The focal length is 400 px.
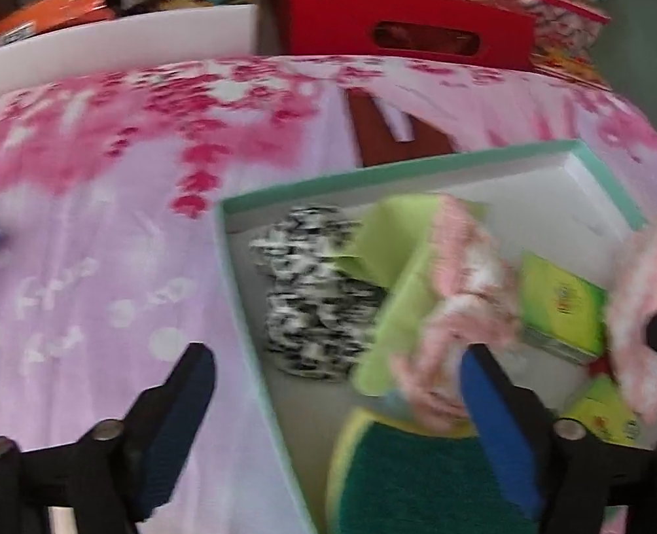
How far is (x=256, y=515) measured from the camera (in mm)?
153

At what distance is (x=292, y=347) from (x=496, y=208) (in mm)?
173

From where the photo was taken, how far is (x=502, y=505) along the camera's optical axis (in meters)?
0.13

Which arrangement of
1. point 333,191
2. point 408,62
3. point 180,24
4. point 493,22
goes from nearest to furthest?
point 333,191 < point 180,24 < point 408,62 < point 493,22

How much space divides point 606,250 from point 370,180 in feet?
0.63

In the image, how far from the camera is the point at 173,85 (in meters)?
0.28

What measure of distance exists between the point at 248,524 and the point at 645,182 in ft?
1.42

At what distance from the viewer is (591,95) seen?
378 millimetres

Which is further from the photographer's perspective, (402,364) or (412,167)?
(412,167)

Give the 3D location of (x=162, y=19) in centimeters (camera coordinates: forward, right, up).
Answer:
(28.6, -14.9, 21.7)

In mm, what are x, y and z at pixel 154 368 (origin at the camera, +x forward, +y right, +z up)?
(180, -85, -51)

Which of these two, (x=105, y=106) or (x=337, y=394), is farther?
(x=105, y=106)

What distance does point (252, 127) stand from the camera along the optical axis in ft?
0.89

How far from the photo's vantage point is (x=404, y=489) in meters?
0.13

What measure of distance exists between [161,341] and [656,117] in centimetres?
154.3

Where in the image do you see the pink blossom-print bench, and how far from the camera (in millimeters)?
(75, 214), 216 millimeters

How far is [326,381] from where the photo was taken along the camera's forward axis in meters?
0.19

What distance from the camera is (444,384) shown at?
14.3 cm
